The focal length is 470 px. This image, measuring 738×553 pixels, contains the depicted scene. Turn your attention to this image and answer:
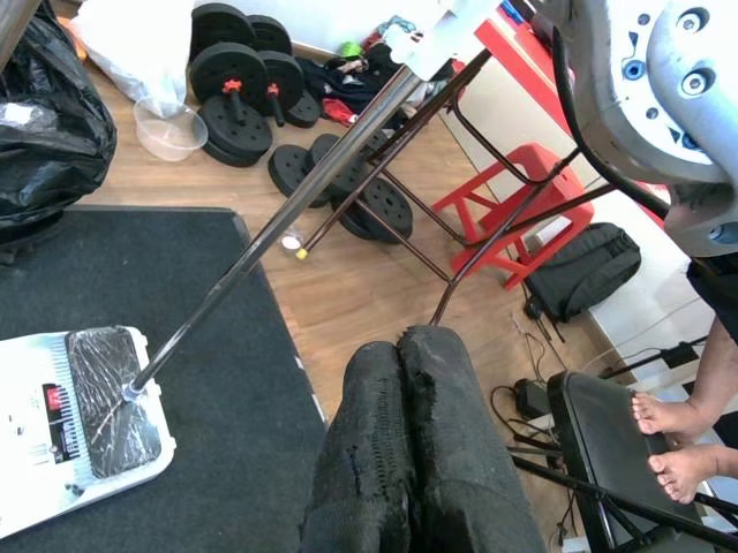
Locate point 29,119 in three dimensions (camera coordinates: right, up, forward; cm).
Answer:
(-50.1, 21.9, 66.3)

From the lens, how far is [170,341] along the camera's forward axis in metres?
0.594

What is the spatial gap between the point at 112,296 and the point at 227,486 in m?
0.381

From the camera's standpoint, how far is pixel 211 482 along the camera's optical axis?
0.748 metres

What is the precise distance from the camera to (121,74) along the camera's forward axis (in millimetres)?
1012

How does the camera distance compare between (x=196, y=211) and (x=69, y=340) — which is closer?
(x=69, y=340)

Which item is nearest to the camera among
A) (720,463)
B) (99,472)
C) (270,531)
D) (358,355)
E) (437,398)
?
(437,398)

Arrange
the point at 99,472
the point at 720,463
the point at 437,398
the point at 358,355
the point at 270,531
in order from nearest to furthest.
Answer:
the point at 437,398, the point at 358,355, the point at 99,472, the point at 270,531, the point at 720,463

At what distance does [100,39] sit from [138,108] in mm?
149

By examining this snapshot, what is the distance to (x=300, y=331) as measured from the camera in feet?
3.371

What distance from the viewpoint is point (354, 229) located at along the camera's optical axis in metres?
1.316

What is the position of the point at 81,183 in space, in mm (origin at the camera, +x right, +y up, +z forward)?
(-459, 136, 714)

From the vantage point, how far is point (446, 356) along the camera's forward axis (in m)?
0.083

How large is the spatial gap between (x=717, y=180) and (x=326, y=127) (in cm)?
146.2

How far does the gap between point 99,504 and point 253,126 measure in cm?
89.0

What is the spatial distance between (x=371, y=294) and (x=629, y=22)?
1113 millimetres

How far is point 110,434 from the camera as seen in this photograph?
0.627 metres

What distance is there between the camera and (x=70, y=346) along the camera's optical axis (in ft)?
2.140

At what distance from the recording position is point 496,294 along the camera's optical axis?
1.671 meters

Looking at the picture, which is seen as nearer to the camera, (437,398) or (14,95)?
(437,398)

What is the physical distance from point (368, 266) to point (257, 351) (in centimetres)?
46.1

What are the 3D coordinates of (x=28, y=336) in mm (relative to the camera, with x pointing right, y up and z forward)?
(-506, -95, 665)

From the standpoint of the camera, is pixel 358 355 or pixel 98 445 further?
pixel 98 445
